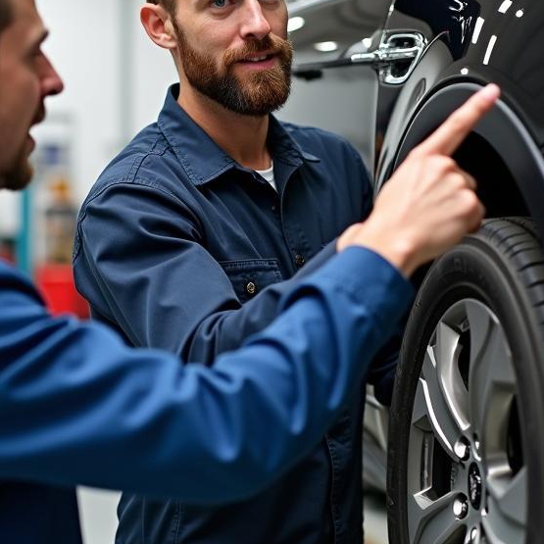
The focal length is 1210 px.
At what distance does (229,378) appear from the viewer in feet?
3.48

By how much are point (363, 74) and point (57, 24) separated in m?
9.36

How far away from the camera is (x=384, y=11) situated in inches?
81.1

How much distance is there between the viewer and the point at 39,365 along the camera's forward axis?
3.26 ft

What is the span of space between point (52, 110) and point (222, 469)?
10400 millimetres

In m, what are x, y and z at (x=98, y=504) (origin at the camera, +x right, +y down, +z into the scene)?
(-0.63, 0.84, 4.38)

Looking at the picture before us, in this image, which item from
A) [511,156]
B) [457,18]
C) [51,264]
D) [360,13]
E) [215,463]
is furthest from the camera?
[51,264]

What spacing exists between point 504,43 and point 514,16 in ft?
0.11

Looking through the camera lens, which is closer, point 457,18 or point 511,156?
point 511,156

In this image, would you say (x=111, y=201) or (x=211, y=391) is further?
(x=111, y=201)

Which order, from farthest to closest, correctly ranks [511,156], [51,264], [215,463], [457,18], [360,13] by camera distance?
[51,264], [360,13], [457,18], [511,156], [215,463]

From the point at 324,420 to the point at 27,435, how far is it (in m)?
0.26

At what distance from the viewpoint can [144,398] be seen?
40.2 inches

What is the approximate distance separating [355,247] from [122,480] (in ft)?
0.97

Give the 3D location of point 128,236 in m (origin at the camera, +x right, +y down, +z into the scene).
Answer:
(-0.18, -0.05, 1.54)

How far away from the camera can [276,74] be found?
1.68 meters

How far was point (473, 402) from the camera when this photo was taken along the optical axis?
1525mm

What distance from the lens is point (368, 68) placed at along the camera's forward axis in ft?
6.92

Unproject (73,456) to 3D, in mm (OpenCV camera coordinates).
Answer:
(-167, 154, 1010)

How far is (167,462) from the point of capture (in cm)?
103

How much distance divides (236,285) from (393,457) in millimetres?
350

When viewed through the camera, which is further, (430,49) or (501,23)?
(430,49)

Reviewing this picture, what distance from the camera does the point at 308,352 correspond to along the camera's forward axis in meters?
1.06
